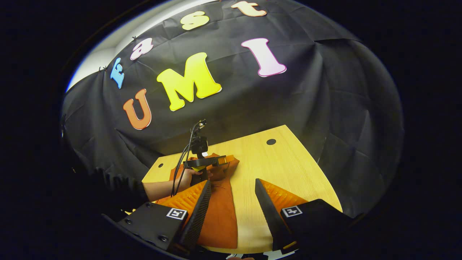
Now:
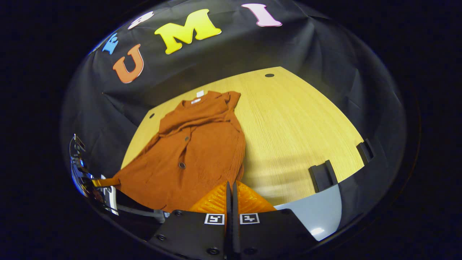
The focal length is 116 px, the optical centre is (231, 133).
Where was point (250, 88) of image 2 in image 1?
[248, 157]
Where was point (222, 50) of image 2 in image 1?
[224, 111]
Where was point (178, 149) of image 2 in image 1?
hidden
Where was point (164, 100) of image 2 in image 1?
[172, 153]
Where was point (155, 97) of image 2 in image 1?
[164, 149]
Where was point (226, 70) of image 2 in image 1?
[230, 132]
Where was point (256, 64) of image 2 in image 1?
[260, 124]
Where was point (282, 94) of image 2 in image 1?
[277, 171]
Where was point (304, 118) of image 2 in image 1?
hidden
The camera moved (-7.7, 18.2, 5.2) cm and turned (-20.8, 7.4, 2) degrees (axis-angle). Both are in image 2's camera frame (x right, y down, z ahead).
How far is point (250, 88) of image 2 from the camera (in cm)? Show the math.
Same point in image 1: (248, 157)
Lens distortion: too large to triangulate
Estimated depth ≈ 51.2 cm
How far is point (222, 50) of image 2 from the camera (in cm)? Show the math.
Same point in image 1: (224, 111)
Lens distortion: too large to triangulate
Estimated depth ≈ 50.9 cm
